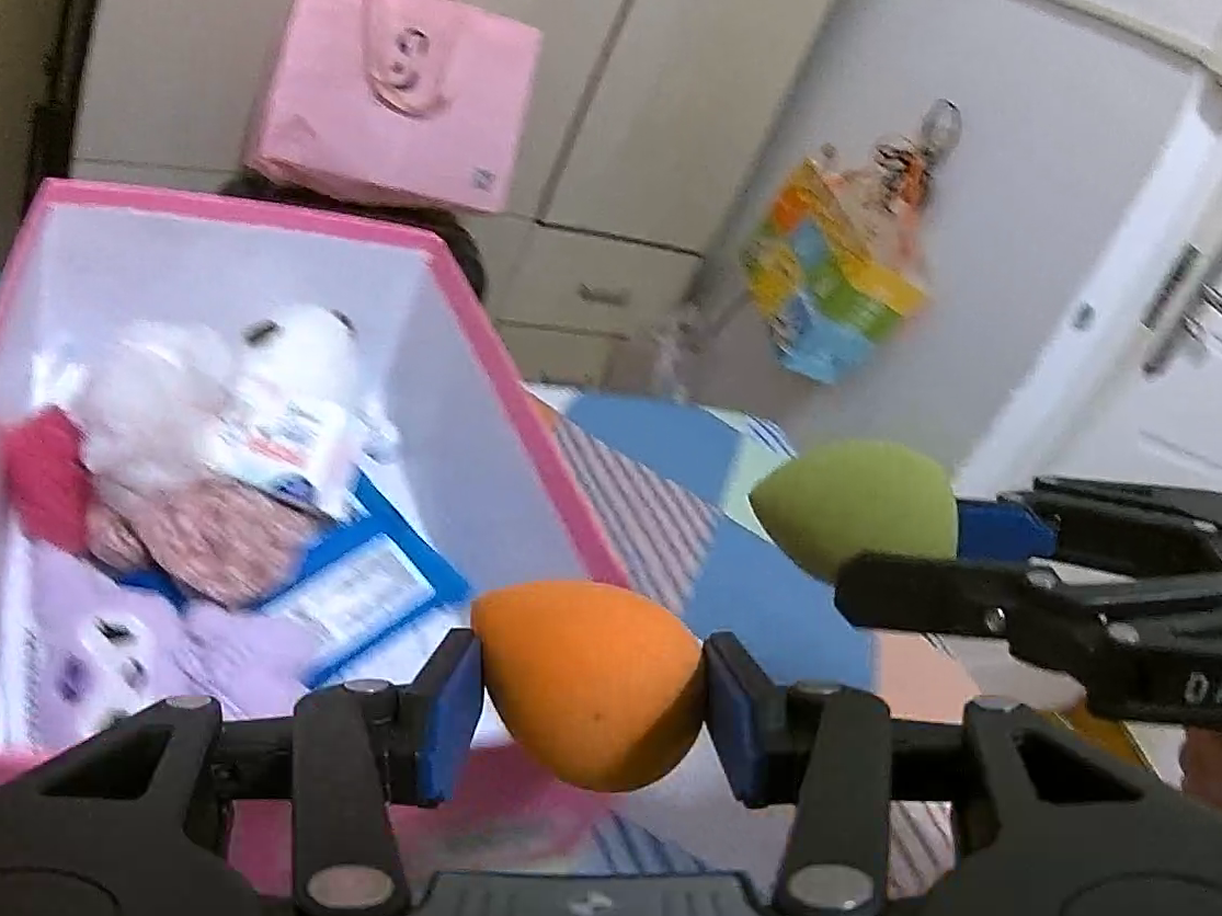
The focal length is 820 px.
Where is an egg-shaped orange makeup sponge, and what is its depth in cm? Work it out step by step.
Pixel: (590, 671)
Opposite edges: (586, 583), (586, 788)
Apparent size = 788 - 583 = 205 px
True size: about 3.8 cm
Depth = focal length * true size / apparent size = 820 * 3.8 / 205 = 15.2 cm
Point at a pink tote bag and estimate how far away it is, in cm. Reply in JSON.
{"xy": [401, 92], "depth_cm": 89.3}
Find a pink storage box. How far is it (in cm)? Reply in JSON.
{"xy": [103, 255], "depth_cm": 33.3}
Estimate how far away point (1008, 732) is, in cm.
8.5
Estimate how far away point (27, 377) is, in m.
0.32
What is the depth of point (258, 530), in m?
0.29
